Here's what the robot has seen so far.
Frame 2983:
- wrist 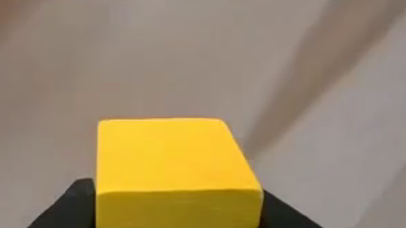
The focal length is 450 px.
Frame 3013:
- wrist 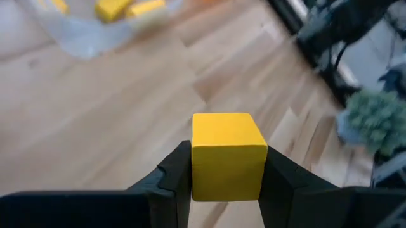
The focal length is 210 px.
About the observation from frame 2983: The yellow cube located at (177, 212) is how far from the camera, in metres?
About 0.082 m
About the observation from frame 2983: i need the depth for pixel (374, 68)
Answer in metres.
About 0.191 m
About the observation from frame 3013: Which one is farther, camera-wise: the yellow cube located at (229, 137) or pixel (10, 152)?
Pixel (10, 152)
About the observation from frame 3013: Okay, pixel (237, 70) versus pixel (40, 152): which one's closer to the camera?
Pixel (40, 152)
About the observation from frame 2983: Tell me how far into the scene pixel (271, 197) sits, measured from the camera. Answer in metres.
About 0.096 m
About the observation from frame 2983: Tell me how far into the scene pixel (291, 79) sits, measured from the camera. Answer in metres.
About 0.172 m
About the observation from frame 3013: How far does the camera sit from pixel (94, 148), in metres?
About 0.235 m
